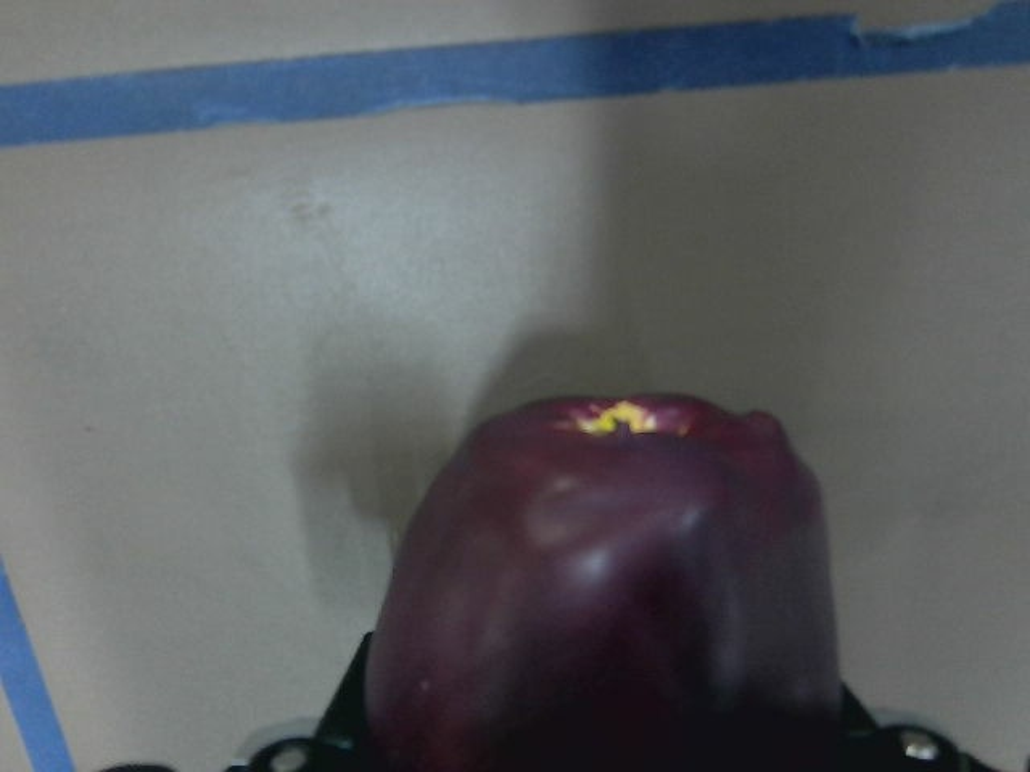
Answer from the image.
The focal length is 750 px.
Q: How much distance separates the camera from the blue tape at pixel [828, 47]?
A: 12.5cm.
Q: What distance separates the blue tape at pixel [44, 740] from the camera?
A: 17.5cm.
